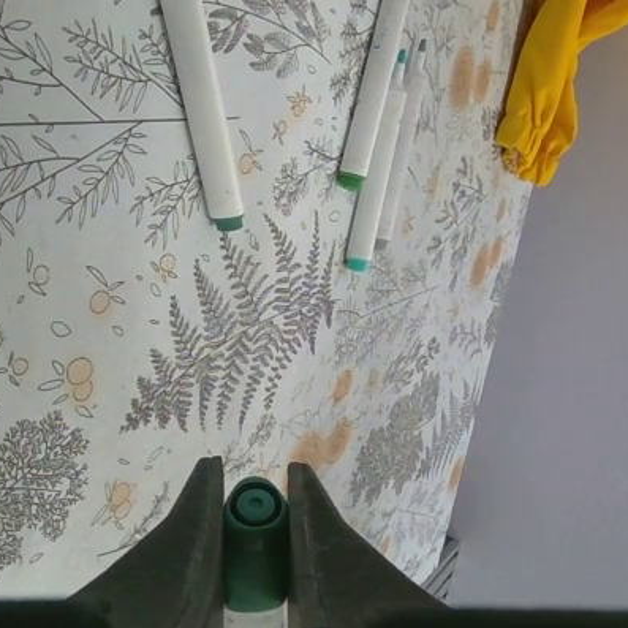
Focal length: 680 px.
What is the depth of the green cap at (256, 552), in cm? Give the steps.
Real span ≈ 2.3 cm
Endpoints: (256, 478), (256, 611)
Span in the image = 611 − 478 = 133 px
Distance from the camera = focal length × real span / span in the image = 680 × 2.3 / 133 = 11.8 cm
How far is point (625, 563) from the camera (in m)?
0.716
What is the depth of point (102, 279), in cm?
22.5
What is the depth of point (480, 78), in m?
0.456
